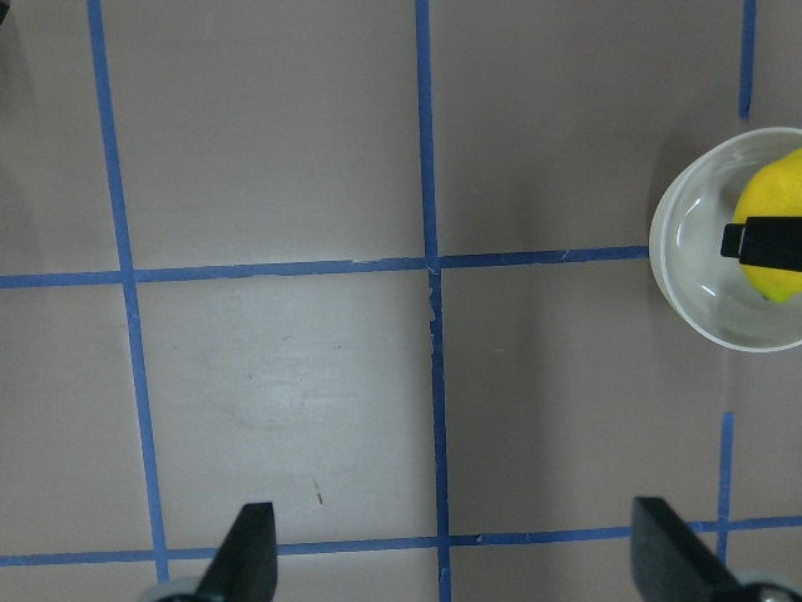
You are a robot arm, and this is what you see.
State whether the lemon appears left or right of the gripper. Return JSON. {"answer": "right"}
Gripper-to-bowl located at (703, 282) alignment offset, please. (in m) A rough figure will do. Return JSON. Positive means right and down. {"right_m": 0.22, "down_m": -0.04}
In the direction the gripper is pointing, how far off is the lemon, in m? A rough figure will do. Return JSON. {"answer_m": 0.25}
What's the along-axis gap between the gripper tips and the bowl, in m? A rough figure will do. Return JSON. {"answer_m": 0.30}
